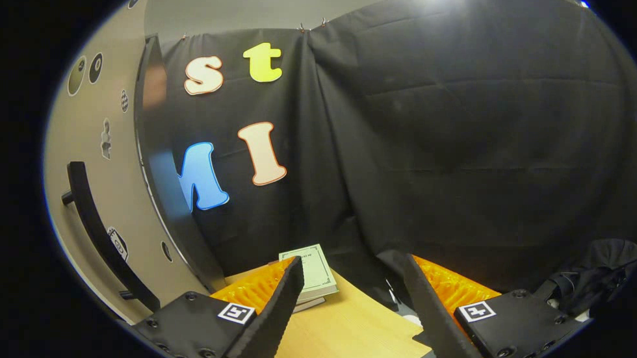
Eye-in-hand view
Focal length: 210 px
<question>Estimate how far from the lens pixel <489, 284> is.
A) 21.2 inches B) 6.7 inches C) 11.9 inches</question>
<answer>A</answer>
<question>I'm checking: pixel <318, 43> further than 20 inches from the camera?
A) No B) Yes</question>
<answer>B</answer>
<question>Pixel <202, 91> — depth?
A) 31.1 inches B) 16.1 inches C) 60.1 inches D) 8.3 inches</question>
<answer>A</answer>
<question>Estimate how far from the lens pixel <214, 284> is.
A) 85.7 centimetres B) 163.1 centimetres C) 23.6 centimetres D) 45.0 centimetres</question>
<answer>D</answer>
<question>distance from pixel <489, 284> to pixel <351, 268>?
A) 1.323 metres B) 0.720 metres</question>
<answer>B</answer>
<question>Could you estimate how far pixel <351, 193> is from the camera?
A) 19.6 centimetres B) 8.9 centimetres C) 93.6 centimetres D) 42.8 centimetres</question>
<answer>C</answer>
